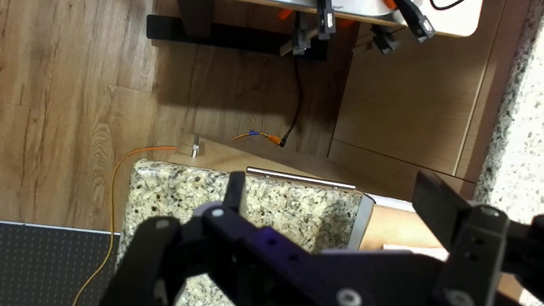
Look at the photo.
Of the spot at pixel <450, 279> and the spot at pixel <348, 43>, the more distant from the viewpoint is the spot at pixel <348, 43>.
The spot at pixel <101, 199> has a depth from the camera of 1.22 m.
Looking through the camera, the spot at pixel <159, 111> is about 1.23 m away.
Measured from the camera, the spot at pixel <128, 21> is 1.16 m away.
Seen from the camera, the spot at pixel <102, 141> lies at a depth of 1.20 m.
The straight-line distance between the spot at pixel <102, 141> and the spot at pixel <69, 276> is 0.53 m.
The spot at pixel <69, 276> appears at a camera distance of 1.19 m.
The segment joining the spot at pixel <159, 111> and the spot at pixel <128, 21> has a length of 0.34 m.
